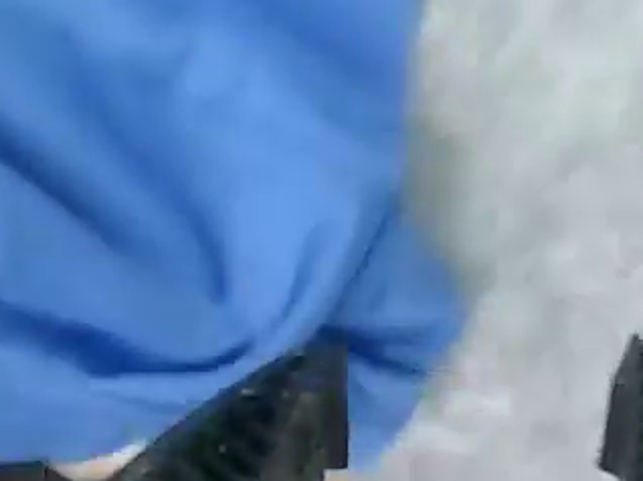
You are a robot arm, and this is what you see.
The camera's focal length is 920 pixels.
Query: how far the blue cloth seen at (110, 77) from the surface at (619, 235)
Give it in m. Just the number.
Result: 0.103
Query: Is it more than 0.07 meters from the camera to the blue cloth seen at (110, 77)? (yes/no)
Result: Yes
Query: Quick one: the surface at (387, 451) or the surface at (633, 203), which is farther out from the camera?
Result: surface at (387, 451)
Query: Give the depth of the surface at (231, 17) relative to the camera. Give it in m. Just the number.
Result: 0.164
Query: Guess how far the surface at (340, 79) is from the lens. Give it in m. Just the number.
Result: 0.167
